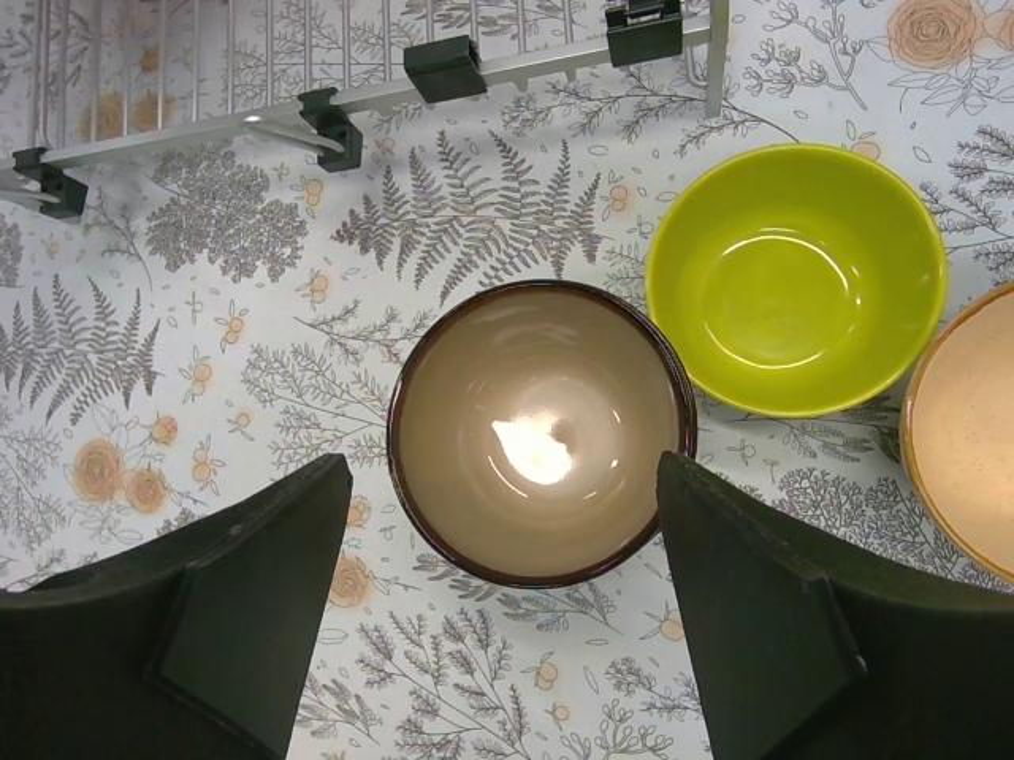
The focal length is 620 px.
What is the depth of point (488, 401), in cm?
27.7
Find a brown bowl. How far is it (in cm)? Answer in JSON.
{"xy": [539, 431], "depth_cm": 28.7}
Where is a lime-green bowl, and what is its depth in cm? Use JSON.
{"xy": [792, 277], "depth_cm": 28.7}
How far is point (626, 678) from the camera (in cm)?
30.0
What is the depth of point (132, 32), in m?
0.422
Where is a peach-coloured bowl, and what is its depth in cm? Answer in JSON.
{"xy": [967, 428], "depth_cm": 26.4}
